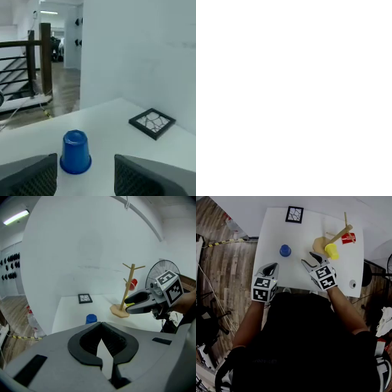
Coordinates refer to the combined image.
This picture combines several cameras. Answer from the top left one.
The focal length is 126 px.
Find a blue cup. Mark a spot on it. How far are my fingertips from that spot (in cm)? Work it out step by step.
Where the fingertips would meet: pixel (78, 154), depth ≈ 10.7 cm
Blue cup: pixel (75, 152), depth ≈ 23.7 cm
Ahead = object depth − fingertip depth = 23.7 − 10.7 = 13.0 cm
Right of the fingertips ≈ -1.4 cm
Down from the fingertips ≈ 6.2 cm
Distance = √(ahead² + right² + down²) = √(13.0² + (-1.4)² + 6.2²) = 14.5 cm
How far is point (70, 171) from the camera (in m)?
0.247
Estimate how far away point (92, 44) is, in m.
0.750
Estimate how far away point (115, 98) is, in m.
0.670
